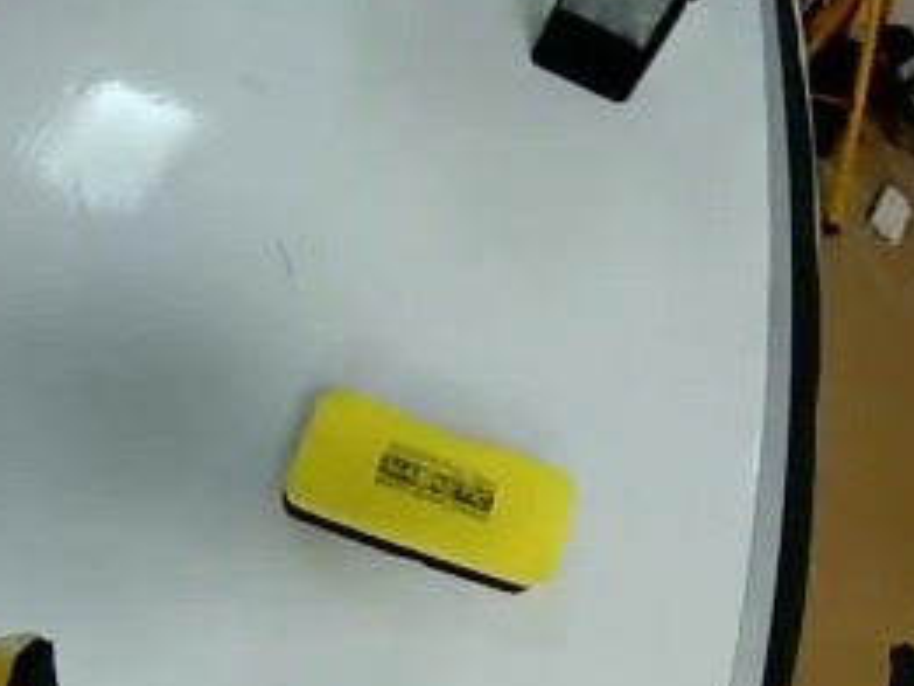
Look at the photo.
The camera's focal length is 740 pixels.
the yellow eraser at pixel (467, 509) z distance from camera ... 28.1 cm.
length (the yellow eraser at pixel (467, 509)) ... 11.0 cm.
